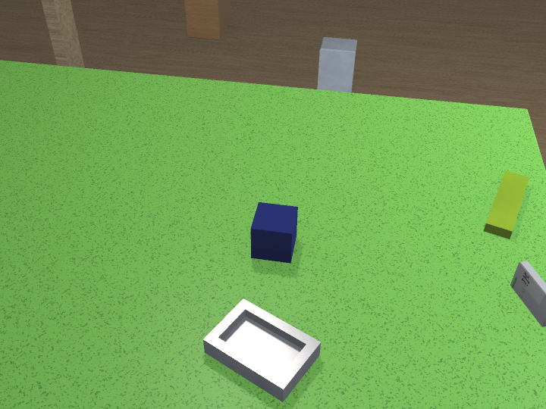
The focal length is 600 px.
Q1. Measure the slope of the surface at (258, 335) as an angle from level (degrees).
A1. About 0°.

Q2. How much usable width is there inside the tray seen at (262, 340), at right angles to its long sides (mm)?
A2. About 36 millimeters.

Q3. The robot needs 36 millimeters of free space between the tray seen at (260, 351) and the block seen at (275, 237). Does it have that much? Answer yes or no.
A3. Yes.

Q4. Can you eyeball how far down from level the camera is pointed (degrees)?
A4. About 40°.

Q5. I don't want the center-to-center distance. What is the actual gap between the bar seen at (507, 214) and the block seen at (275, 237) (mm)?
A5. About 192 millimeters.

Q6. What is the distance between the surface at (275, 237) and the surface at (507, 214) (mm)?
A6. About 248 millimeters.

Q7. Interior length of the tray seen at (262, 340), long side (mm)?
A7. About 62 millimeters.

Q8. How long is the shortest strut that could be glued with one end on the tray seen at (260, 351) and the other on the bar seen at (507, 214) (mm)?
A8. About 235 millimeters.

